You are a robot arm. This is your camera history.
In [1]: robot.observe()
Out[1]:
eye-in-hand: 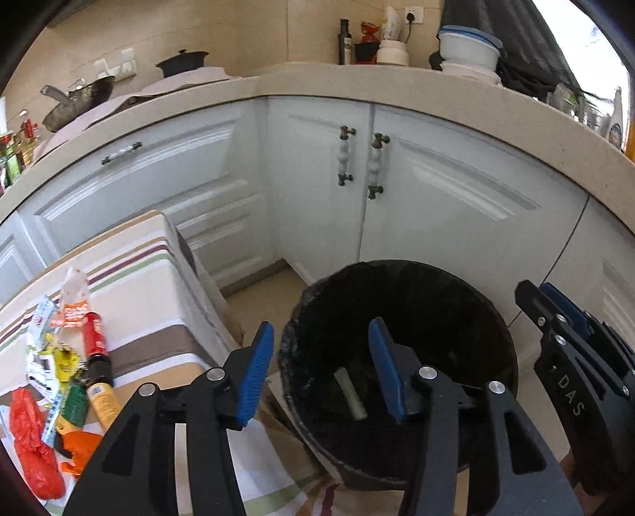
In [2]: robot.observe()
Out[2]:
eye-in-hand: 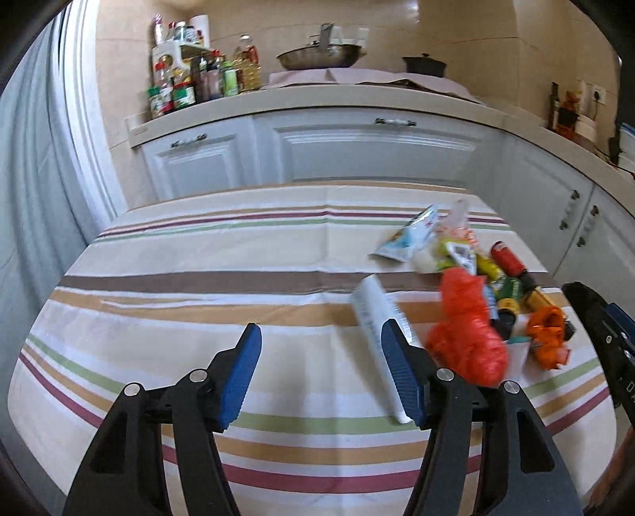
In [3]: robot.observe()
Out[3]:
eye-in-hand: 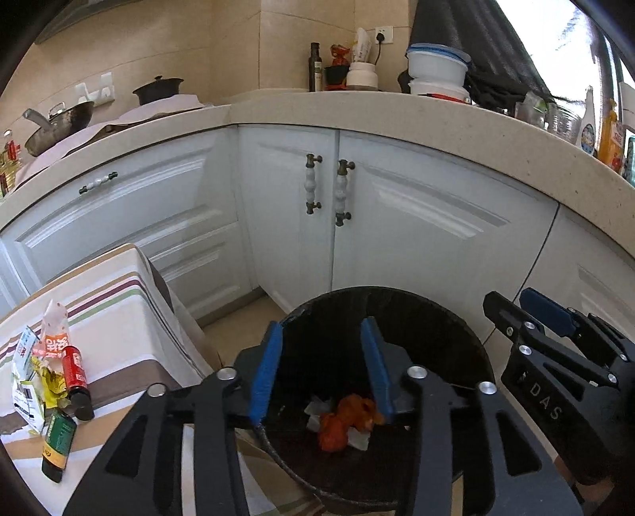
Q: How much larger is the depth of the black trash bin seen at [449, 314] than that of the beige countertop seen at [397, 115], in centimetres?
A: About 4.2cm.
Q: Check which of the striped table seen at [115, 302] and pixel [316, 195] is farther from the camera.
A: Pixel [316, 195].
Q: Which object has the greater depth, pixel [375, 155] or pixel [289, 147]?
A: Pixel [289, 147].
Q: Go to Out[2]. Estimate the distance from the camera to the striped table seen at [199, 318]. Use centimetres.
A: About 19.8cm.
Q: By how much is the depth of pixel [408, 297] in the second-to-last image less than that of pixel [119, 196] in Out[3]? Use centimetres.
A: 24.4cm.
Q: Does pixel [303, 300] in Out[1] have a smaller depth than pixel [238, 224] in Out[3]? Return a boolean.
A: True
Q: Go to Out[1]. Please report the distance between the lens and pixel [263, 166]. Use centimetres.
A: About 69.7cm.
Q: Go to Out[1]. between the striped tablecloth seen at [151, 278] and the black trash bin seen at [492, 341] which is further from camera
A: The black trash bin.
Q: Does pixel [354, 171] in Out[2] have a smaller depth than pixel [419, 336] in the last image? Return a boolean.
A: False
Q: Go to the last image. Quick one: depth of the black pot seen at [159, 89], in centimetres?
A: About 52.4cm.
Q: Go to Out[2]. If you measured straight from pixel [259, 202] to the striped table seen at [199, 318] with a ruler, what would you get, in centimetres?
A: About 22.3cm.
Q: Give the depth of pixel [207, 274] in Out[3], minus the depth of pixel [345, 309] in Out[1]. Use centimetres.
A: 46.1cm.
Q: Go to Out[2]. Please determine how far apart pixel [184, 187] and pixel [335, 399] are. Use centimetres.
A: About 76.7cm.
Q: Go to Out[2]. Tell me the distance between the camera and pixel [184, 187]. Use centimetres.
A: About 66.6cm.
